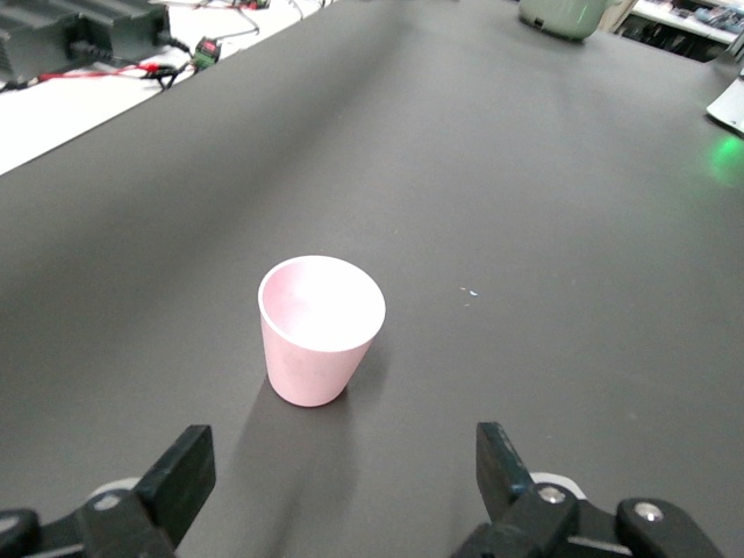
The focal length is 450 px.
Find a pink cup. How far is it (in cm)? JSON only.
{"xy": [321, 307], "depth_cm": 31.3}
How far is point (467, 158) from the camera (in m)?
0.625
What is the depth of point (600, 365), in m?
0.398
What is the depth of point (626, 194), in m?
0.659
